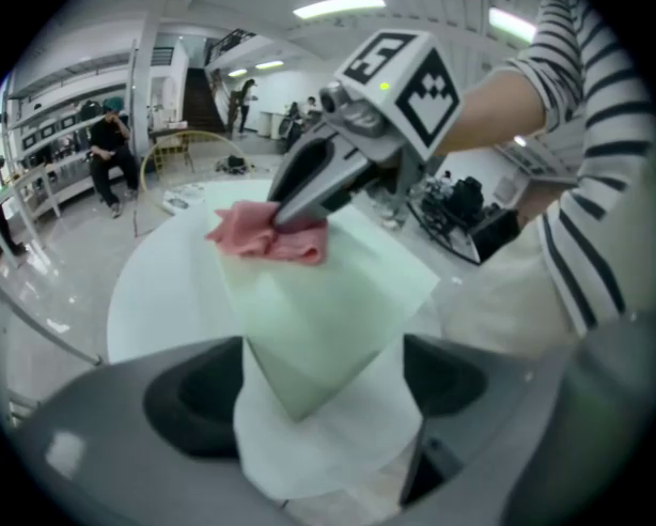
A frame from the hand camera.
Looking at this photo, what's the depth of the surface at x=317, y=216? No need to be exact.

5 inches

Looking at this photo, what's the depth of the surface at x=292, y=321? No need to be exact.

4 inches

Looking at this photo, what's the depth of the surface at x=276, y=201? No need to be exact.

6 inches

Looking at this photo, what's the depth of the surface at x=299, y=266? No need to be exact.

6 inches

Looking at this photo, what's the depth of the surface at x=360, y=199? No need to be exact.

103 inches

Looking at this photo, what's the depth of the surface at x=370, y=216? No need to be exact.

88 inches

